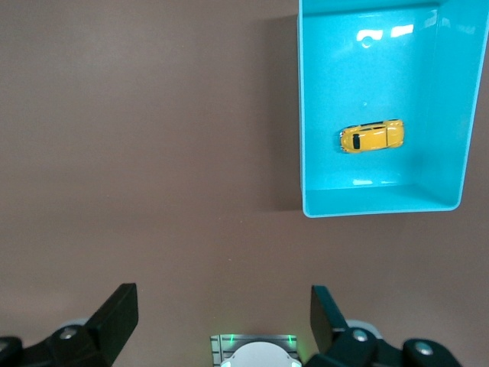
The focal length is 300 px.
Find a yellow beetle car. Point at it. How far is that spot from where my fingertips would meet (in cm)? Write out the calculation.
Where the fingertips would meet: pixel (226, 292), depth ~ 16.4 cm
Yellow beetle car: pixel (384, 134), depth ~ 48.4 cm
Forward = object depth - fingertip depth = 48.4 - 16.4 = 32.0 cm
Right of the fingertips ~ 23.9 cm
Down from the fingertips ~ -14.3 cm
Straight-line distance = sqrt(forward**2 + right**2 + down**2) = sqrt(32.0**2 + 23.9**2 + (-14.3)**2) = 42.4 cm
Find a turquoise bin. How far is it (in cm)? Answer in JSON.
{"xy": [379, 60], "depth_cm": 48.0}
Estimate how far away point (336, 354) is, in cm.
9.4
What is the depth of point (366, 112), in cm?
50.6
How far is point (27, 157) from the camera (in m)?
0.560
